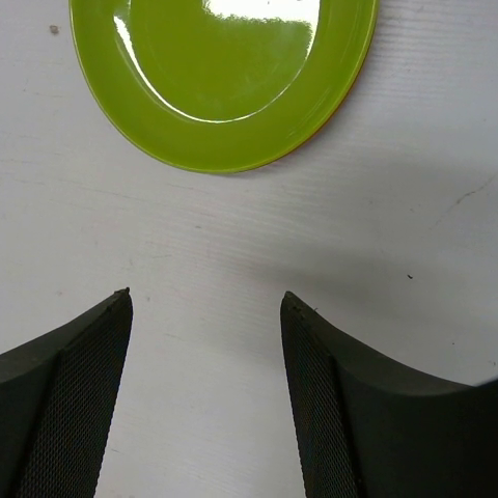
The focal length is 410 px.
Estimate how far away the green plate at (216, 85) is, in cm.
21.2
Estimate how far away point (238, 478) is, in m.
0.314
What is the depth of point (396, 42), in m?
0.191
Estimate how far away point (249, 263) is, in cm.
25.3
